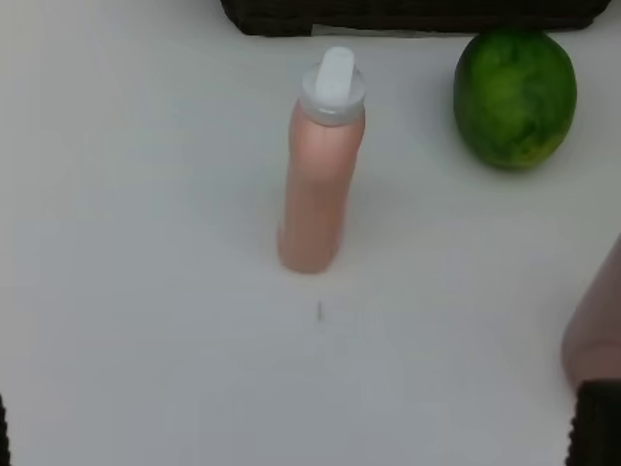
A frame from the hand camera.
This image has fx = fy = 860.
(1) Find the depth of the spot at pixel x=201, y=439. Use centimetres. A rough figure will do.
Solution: I'd say 38 centimetres.
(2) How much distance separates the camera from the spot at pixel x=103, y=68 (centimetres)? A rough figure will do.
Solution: Around 50 centimetres.
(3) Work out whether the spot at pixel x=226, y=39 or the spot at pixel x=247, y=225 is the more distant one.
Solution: The spot at pixel x=226, y=39.
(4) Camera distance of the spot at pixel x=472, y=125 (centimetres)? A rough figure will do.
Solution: Approximately 46 centimetres.
